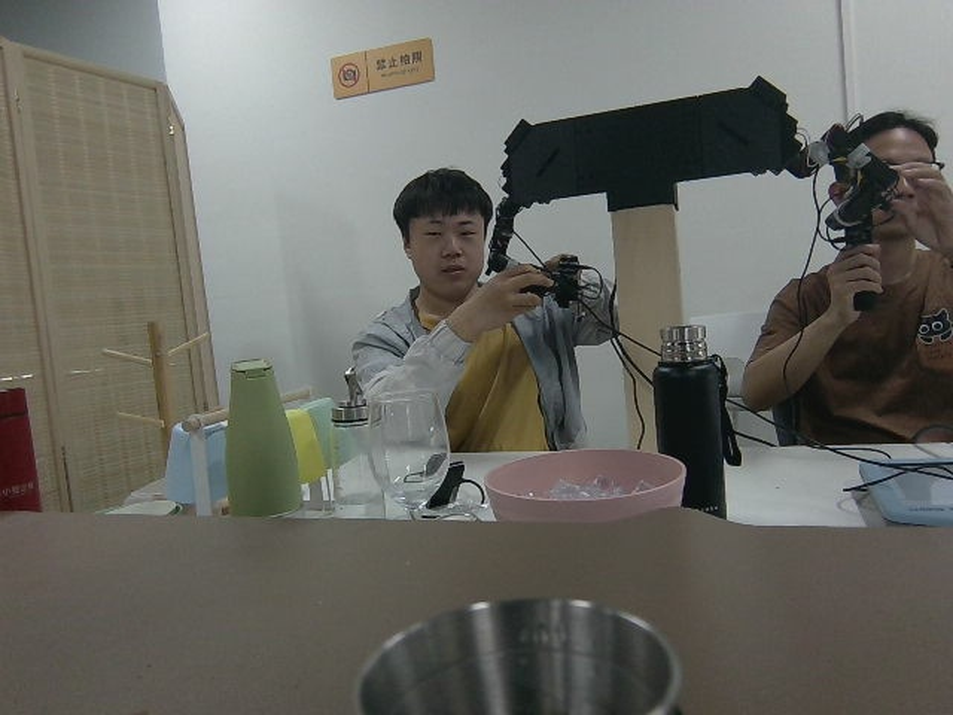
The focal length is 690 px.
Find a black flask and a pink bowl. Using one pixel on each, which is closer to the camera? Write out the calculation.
Black flask: at (687, 379), depth ≈ 74.1 cm
Pink bowl: at (527, 502), depth ≈ 60.7 cm
Depths: 60.7 < 74.1
Closer: pink bowl
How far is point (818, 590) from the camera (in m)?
0.37
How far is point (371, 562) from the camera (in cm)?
47.3
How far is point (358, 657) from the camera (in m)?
0.34
